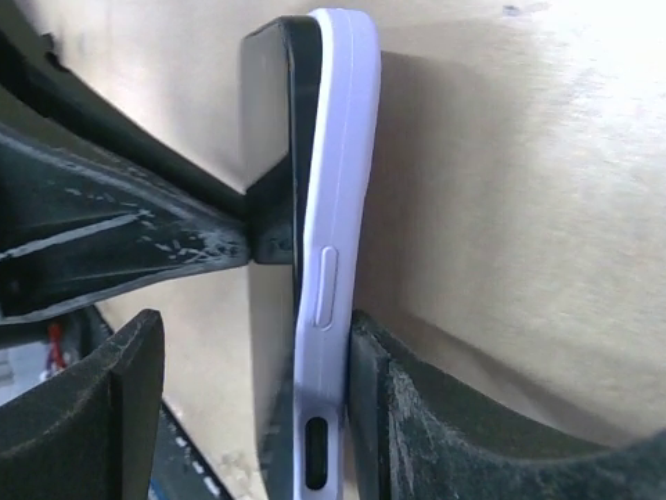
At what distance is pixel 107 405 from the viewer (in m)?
0.089

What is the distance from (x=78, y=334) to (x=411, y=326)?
0.353m

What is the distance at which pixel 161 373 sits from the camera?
137 mm

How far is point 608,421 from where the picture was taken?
0.417 feet

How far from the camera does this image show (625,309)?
0.397 feet

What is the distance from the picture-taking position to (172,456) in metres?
0.330

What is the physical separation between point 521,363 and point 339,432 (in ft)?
0.144

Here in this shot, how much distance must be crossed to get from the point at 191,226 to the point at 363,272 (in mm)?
52

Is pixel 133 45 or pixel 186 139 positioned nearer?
pixel 186 139

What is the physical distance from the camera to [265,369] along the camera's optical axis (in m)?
0.164

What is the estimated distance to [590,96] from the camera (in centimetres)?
11.9

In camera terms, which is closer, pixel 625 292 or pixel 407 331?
pixel 625 292

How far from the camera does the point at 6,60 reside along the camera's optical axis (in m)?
0.164

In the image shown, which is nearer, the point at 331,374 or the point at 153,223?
the point at 331,374

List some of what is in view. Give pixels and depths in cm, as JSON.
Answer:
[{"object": "pale phone case", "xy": [345, 125], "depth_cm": 12.2}]

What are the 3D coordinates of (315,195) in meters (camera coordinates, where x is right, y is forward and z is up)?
(-0.004, 0.124, 0.011)

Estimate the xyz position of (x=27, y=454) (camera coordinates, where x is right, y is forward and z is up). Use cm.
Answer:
(-3.2, 5.9, -2.2)

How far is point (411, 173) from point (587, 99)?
48mm
